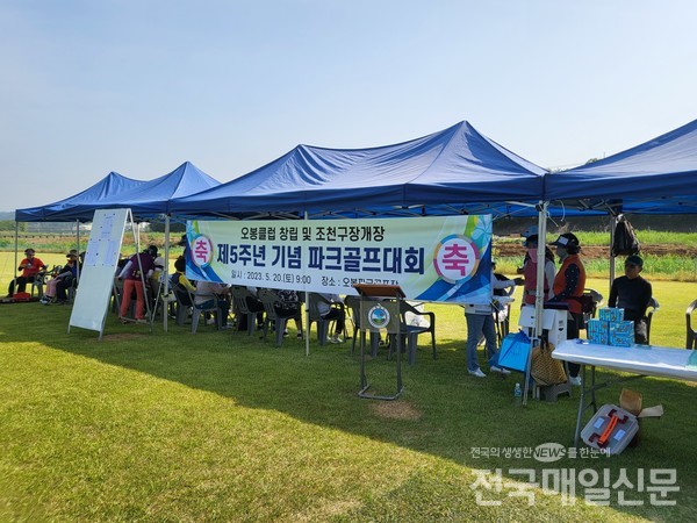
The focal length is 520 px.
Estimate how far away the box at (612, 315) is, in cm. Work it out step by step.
Edge pixels: (598, 314), (623, 315)
Real size ≈ 21.3 cm
Size in pixels = √((623 − 598)² + (315 − 314)²) = 25 px
Depth = focal length × real size ÷ size in pixels = 520 × 21.3 ÷ 25 = 443.0 cm
